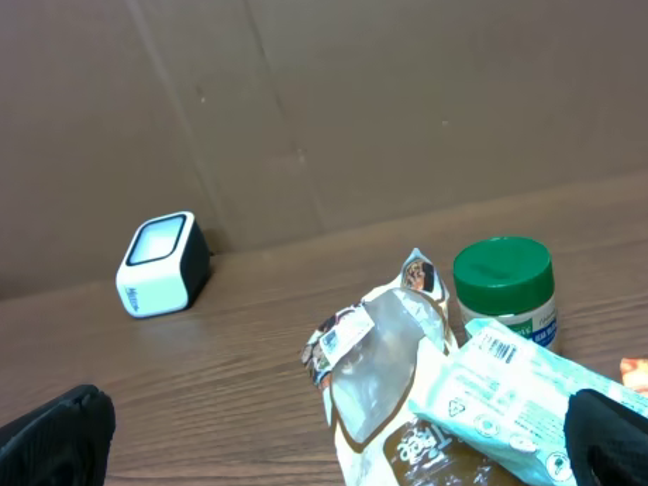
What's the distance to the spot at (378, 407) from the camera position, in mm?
300 mm.

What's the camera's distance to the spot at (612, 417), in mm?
76 mm.

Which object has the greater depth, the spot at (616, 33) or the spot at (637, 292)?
The spot at (616, 33).

